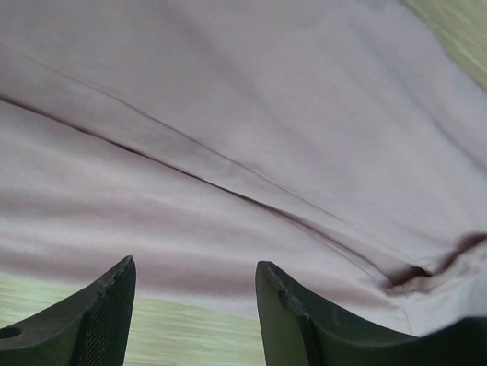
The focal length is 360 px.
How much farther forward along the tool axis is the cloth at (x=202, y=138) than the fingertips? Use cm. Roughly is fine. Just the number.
8
